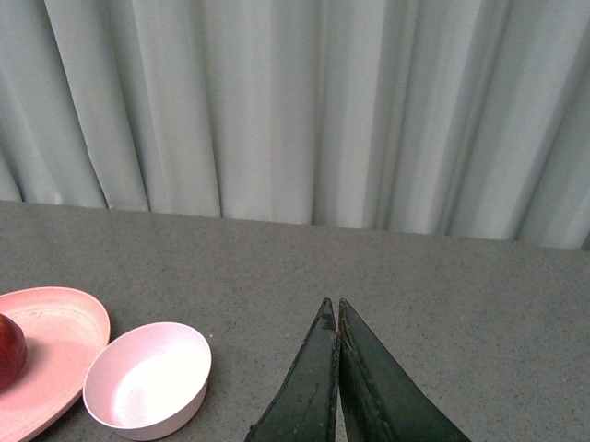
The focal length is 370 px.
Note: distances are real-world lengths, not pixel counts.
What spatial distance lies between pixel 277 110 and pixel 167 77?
6.83 inches

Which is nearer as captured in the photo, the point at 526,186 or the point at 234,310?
the point at 234,310

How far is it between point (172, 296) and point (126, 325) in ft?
0.228

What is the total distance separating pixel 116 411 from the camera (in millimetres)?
355

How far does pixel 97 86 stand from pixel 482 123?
62.3 cm

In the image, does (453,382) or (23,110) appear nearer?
(453,382)

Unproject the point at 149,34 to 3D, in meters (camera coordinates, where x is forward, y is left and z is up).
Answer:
(0.517, 0.207, 0.272)

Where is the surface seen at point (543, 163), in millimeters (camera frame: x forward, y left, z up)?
(608, -414, 104)

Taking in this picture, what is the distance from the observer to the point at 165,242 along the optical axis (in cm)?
62.6

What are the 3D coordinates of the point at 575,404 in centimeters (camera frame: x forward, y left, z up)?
(37.8, -29.0, -18.6)

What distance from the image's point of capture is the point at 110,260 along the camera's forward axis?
586 millimetres

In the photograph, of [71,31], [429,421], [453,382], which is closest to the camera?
[429,421]

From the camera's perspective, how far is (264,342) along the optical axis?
44.7cm

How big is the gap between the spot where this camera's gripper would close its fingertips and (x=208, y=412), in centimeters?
33.3

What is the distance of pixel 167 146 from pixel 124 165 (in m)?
0.096

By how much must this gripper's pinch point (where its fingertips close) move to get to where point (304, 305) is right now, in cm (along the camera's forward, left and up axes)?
(40.1, -0.5, -8.7)

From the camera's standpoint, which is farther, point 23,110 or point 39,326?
point 23,110

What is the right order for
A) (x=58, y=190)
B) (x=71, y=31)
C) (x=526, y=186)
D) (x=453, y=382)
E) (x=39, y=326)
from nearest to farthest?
(x=453, y=382), (x=39, y=326), (x=71, y=31), (x=526, y=186), (x=58, y=190)

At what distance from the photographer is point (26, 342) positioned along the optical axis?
1.434ft

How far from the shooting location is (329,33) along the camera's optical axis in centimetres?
54.2

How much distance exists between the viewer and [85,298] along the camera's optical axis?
1.538 ft

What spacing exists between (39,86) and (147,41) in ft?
0.695

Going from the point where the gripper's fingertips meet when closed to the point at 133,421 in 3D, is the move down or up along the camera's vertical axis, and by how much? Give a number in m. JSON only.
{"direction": "down", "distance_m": 0.167}

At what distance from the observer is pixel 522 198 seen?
623mm

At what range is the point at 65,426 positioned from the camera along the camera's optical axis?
0.356m

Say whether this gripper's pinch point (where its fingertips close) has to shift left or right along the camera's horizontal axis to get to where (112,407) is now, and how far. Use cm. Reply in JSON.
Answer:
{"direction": "left", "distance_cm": 18.6}

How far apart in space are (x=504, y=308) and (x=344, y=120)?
36.5 centimetres
